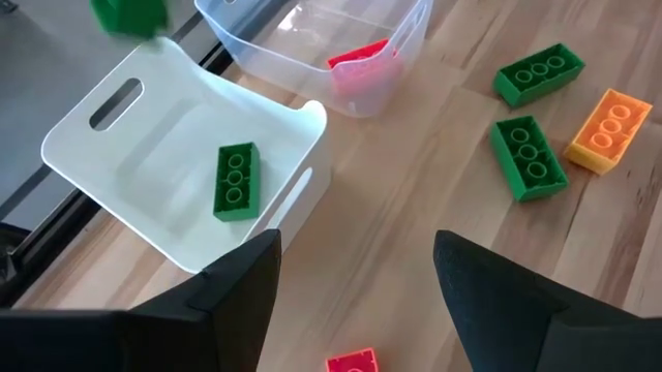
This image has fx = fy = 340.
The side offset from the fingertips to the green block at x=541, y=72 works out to 0.174 metres to the right.
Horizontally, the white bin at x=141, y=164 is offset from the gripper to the left.
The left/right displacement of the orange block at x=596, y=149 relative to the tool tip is 0.189 metres to the right.
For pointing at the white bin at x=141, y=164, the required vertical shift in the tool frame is down.
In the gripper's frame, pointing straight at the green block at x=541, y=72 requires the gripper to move up.
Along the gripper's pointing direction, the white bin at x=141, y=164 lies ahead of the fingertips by 0.221 metres.
